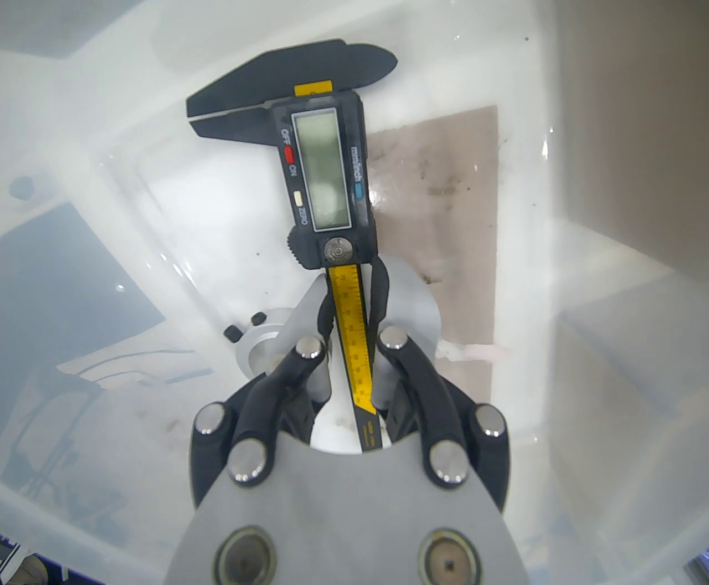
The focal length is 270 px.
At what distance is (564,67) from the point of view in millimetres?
84

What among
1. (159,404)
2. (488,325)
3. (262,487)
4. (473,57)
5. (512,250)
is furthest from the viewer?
(159,404)

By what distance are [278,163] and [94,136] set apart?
0.073 meters

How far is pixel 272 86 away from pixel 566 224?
0.128 metres

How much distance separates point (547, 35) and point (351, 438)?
0.779ft

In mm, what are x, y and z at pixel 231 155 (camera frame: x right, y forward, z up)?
(-47, 100, 49)

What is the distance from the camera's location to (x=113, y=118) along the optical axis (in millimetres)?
92

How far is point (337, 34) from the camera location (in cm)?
8.2

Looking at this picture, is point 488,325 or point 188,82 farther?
point 488,325

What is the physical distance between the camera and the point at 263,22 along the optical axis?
0.262 feet

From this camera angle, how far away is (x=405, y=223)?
114 mm

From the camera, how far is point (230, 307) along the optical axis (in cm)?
13.5

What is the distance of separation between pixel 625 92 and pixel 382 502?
0.411 ft

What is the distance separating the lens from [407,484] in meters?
0.054

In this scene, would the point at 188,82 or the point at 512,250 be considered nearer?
the point at 188,82

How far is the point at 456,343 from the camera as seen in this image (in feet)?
0.486

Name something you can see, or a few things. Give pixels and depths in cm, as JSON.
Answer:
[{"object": "caliper", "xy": [323, 166], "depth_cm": 8.5}]

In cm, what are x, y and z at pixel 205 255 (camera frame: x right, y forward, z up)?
(-6.8, 12.0, 1.2)
